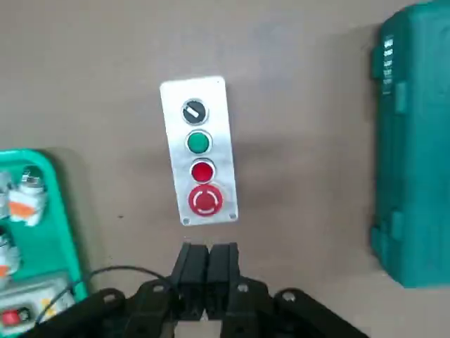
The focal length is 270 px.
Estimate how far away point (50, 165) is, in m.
0.355
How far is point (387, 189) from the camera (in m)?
0.359
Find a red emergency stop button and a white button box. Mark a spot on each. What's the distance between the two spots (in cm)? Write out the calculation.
Red emergency stop button: pixel (204, 201), depth ≈ 30.7 cm
White button box: pixel (199, 151), depth ≈ 30.1 cm
Gap across the image ≈ 5.6 cm
Depth gap = 30.7 − 30.1 = 0.6 cm
Distance = √(gap across the image² + depth gap²) = √(5.6² + 0.6²) = 5.6 cm
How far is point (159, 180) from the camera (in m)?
0.389
